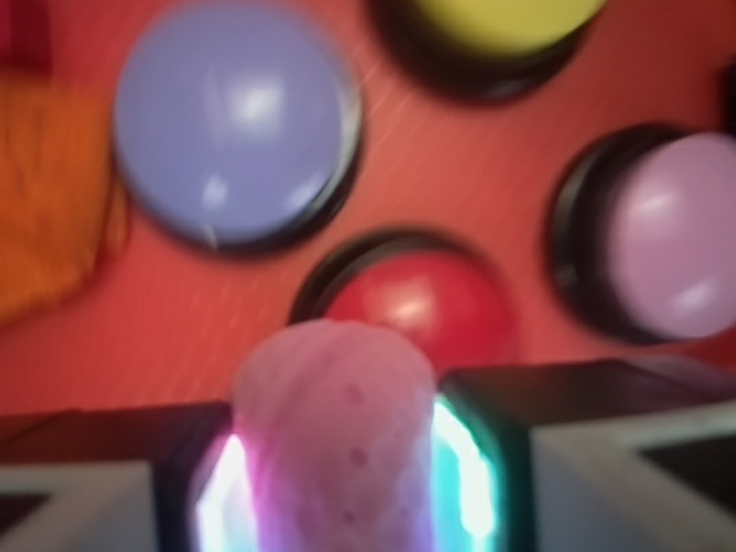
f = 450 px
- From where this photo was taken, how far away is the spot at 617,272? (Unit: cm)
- around 15 centimetres
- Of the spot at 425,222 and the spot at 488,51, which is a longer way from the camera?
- the spot at 425,222
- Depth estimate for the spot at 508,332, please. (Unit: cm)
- around 15 centimetres
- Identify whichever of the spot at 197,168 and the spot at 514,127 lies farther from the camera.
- the spot at 514,127
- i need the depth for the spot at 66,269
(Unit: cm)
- around 14 centimetres
